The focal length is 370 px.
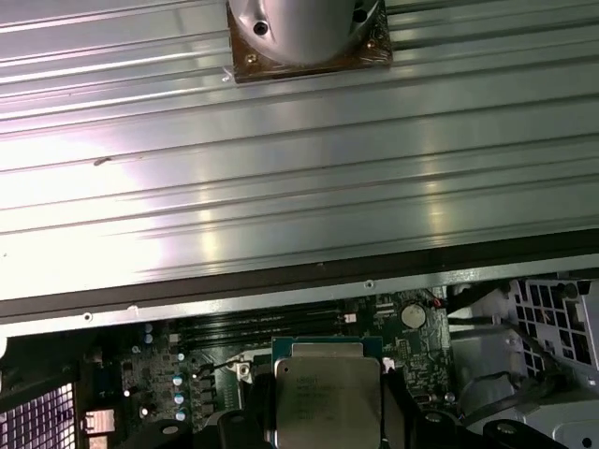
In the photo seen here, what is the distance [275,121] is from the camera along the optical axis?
0.370 meters

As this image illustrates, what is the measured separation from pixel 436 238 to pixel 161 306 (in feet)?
0.878

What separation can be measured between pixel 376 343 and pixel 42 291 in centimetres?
35.9

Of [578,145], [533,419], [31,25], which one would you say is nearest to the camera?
[533,419]

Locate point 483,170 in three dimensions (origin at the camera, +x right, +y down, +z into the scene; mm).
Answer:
(180, -58, 359)

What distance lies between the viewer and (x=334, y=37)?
13.31 inches

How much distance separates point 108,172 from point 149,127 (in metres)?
0.062

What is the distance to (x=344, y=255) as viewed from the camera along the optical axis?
35.9cm

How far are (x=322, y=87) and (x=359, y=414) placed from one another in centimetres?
31.0

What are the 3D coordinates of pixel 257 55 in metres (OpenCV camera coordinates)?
(-0.040, -0.174, 0.367)

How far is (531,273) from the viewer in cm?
17.7

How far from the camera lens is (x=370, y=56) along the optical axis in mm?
362

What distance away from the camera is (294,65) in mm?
365

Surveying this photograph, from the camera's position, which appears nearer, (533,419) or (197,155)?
(533,419)

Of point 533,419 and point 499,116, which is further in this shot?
point 499,116

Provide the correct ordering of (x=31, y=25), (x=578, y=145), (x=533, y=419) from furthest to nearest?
(x=31, y=25) → (x=578, y=145) → (x=533, y=419)

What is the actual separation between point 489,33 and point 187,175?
0.336 m

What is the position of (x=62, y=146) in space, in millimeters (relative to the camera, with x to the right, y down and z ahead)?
(-246, -87, 382)

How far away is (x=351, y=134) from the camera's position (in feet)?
1.202

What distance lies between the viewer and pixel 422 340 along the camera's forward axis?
1.037ft

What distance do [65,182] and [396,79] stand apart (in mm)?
353

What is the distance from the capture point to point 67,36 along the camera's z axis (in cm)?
39.4

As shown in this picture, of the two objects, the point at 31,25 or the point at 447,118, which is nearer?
the point at 447,118
